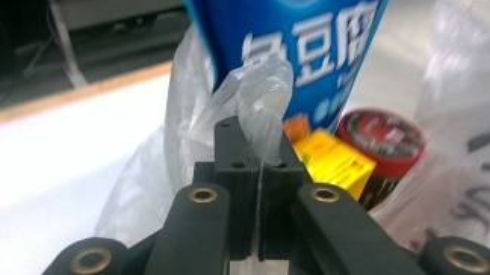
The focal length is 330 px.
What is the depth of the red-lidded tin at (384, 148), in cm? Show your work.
True span: about 6.4 cm
Edge pixels: (371, 109), (396, 184)
Span in the image = sqrt((396 - 371)^2 + (184 - 109)^2) = 79 px
Distance = focal length * true span / span in the image = 330 * 6.4 / 79 = 26.7 cm
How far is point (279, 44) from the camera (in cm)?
18.4
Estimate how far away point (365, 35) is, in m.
0.226
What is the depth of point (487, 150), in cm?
25.1
